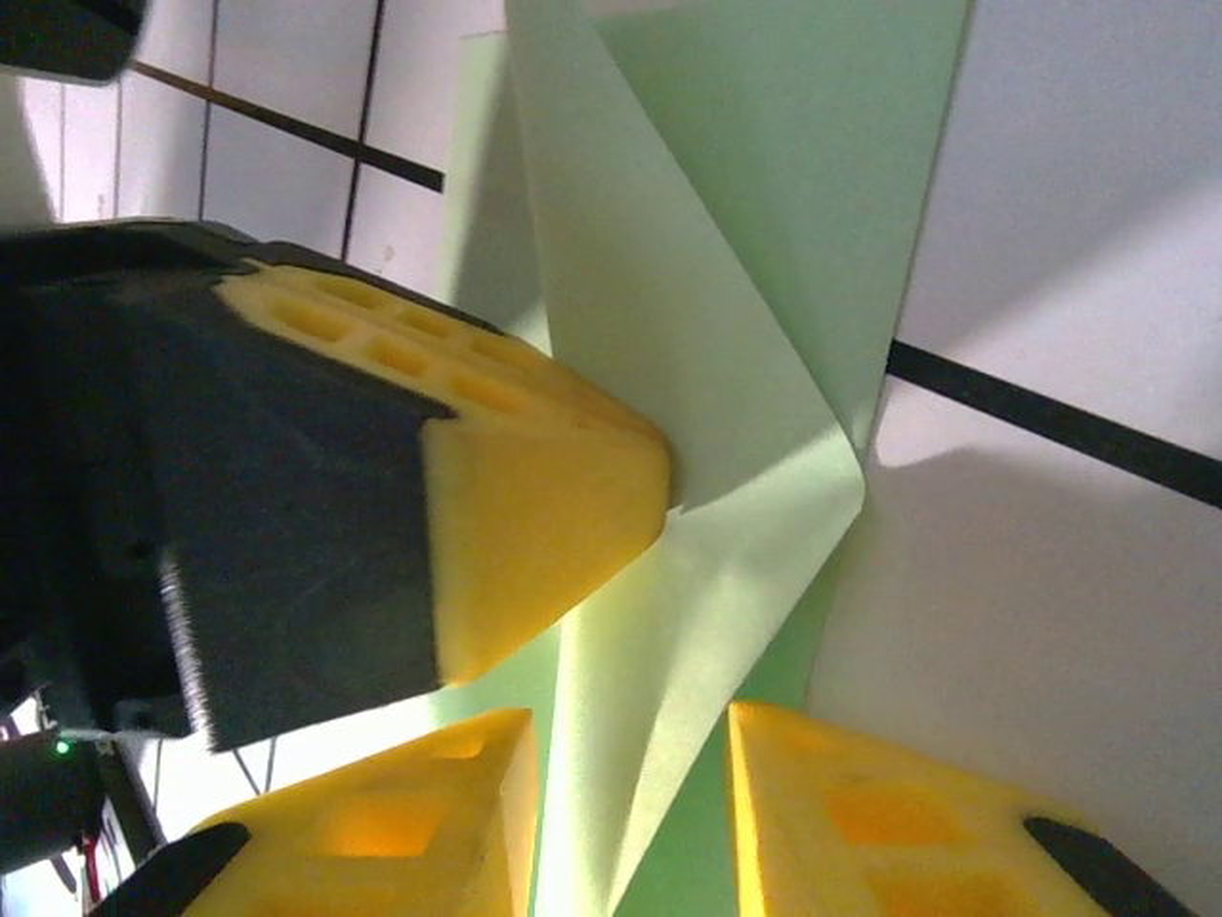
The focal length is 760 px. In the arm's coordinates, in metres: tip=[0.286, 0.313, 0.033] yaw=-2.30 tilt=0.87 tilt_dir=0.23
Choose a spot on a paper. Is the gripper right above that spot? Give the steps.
Paper: pixel (795, 109)
Spot straight below the gripper: (731, 702)
Error right in the picture ≈ 0.015 m
Error up in the picture ≈ 0.079 m
Picture right, in the arm's axes = (cos(yaw), sin(yaw)) = (cos(-2.30), sin(-2.30)) = (-0.666, -0.746)
Picture up, in the arm's axes = (-sin(yaw), cos(yaw)) = (0.746, -0.666)
Move = error right × picture right + error up × picture up = 0.015 × (-0.666, -0.746) + 0.079 × (0.746, -0.666) = (0.049, -0.064) m
New position = tip + move = (0.286, 0.313) + (0.049, -0.064) = (0.335, 0.249) m
Length of the move = √(0.049² + (-0.064)²) = 0.081 m
Lined up (within 0.02 m)? 0.081 ≥ 0.02, so no
